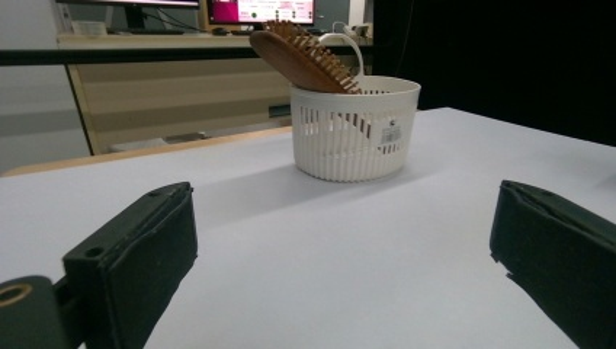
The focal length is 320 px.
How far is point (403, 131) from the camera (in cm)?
36.1
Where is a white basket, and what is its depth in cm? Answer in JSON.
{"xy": [352, 127], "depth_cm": 33.1}
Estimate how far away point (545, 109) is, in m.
1.217
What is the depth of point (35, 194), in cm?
32.7
